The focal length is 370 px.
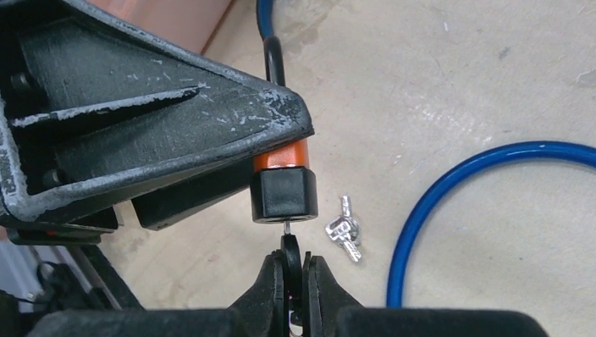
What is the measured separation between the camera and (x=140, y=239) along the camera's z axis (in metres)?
0.410

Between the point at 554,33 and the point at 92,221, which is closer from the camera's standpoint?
the point at 92,221

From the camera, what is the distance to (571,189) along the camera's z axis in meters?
0.234

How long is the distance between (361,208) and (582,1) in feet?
0.717

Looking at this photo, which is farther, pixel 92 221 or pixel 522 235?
pixel 522 235

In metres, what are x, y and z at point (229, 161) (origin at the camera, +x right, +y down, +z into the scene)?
(-0.021, -0.002, 0.113)

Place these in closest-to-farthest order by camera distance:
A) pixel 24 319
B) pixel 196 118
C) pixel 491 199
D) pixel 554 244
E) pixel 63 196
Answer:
pixel 63 196 < pixel 196 118 < pixel 554 244 < pixel 491 199 < pixel 24 319

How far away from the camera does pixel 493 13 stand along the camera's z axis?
29.2 cm

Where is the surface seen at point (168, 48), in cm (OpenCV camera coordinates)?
(-4.0, -3.7, 11.4)

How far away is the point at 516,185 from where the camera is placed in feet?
0.817

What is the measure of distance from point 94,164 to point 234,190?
6.1 cm

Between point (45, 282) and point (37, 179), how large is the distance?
44.4cm

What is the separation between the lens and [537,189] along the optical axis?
24.2 cm

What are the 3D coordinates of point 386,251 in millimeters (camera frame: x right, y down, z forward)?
(68, 64, 278)

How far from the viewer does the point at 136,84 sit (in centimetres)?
11.4

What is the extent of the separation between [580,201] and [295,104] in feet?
0.712

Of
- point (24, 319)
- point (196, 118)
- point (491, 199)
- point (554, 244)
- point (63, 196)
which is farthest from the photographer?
point (24, 319)

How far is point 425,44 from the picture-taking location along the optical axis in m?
0.312

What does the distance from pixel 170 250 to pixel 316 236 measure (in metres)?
0.170

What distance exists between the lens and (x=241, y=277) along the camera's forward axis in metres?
0.333

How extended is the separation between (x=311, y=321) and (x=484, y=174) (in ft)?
0.721

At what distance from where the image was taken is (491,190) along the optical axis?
10.06 inches

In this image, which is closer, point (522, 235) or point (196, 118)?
point (196, 118)
